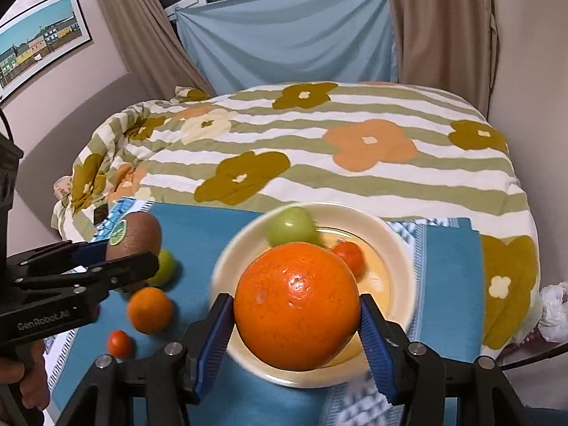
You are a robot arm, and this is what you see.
1. Were the two exactly the same model, which would appear tinier in this gripper's view, the large orange at pixel (296, 302) or the green apple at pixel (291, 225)?
the green apple
2. Scanning this photo from bottom to top, which do you reach first, the large orange at pixel (296, 302) or the green apple?
the large orange
3. Which wording, closer to or farther from, turns 'the green apple is ___ the lens than the large orange at pixel (296, 302)' into an incorrect statement?
closer to
